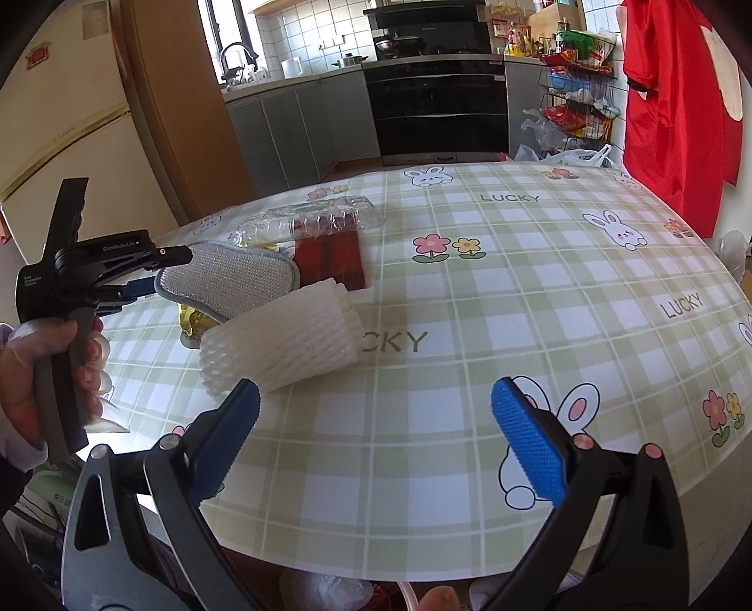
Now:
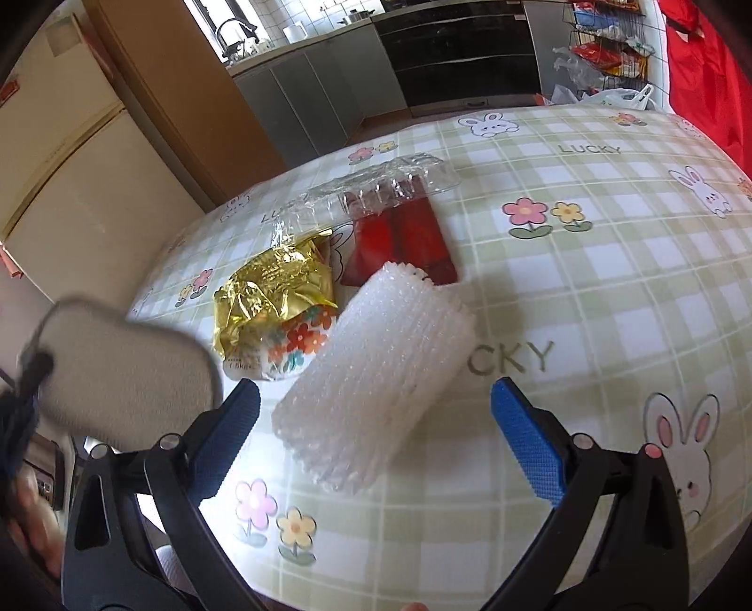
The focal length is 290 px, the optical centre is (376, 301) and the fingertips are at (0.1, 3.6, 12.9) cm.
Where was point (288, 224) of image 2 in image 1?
[247, 234]
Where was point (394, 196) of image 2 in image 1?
[330, 226]
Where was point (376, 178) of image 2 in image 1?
[319, 211]
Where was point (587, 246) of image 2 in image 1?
[475, 269]
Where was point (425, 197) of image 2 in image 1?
[354, 230]
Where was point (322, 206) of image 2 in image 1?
[275, 225]
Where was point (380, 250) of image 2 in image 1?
[310, 263]
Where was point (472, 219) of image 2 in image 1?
[386, 248]
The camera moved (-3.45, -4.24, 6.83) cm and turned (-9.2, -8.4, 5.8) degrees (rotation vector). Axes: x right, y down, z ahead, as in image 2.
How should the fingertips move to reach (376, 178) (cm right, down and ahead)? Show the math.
Same point in image 1: (319, 211)
Lens distortion: too large to triangulate
Depth: about 23.9 cm
Right of the camera: about 0.0 cm
Down from the camera: about -10.8 cm
Offset = (right, down, depth) - fingertips = (0.0, -10.8, 23.9) - (0.1, 3.6, 12.9) = (-0.1, -14.4, 11.0) cm
Between the fingers? no
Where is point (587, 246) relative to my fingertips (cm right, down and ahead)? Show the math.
Same point in image 1: (475, 269)
Lens distortion: too large to triangulate
Depth: about 18.0 cm
Right of the camera: about 16.5 cm
Down from the camera: about -4.3 cm
Offset = (right, down, depth) - fingertips = (16.5, -4.3, 18.0) - (0.1, 3.6, 12.9) = (16.4, -7.9, 5.1) cm
Between the fingers? no
